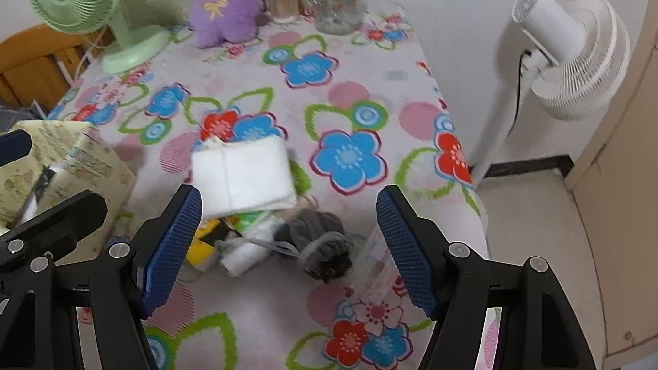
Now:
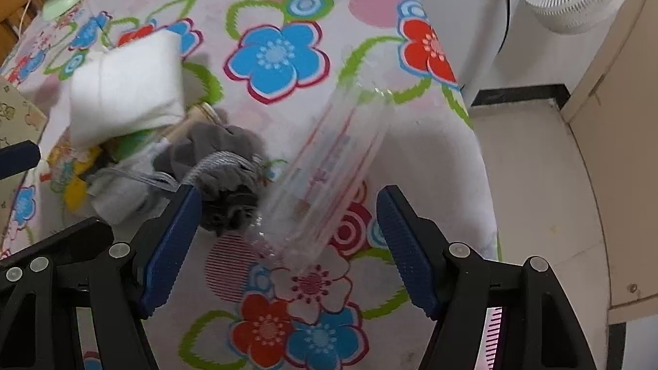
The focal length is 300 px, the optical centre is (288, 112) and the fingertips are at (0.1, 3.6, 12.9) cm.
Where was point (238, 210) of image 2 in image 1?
[342, 267]
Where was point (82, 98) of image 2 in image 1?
[208, 182]
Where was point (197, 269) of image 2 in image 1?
[301, 305]
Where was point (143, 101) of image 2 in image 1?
[268, 193]
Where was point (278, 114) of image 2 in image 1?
[354, 203]
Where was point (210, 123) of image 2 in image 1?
[314, 209]
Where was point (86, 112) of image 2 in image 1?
[215, 195]
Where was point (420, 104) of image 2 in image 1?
[447, 199]
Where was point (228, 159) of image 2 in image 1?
[338, 236]
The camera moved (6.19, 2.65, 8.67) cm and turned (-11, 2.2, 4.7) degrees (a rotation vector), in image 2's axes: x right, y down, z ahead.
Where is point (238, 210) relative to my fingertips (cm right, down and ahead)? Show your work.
In image 1: (342, 267)
Lens distortion: too large to triangulate
Depth by eye ≈ 12.9 cm
Right of the camera ≈ -2.2 cm
Down from the camera ≈ 4.4 cm
From the fingertips = (right, down, depth) − fingertips = (-2.2, 4.4, 12.9) − (0.1, 3.6, 12.9) = (-2.3, 0.8, 0.0) cm
Between the fingers? maybe
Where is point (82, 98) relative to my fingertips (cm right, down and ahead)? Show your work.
In image 1: (208, 182)
Lens distortion: too large to triangulate
Depth by eye ≈ 16.7 cm
Right of the camera ≈ -13.9 cm
Down from the camera ≈ -1.0 cm
From the fingertips = (right, down, depth) − fingertips = (-13.9, -1.0, 16.7) − (0.1, 3.6, 12.9) = (-14.0, -4.6, 3.8) cm
Between the fingers? no
